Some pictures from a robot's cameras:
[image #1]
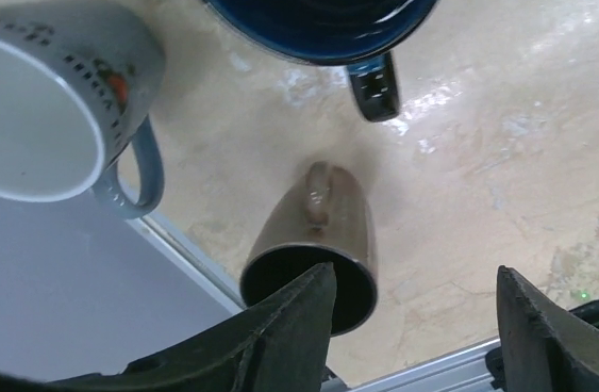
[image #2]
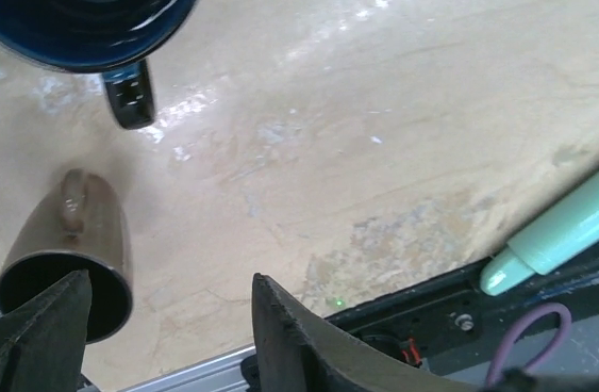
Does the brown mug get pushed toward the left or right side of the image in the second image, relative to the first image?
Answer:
Left
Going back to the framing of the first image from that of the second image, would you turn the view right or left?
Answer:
Left
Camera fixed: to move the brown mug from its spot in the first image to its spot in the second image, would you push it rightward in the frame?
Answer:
No
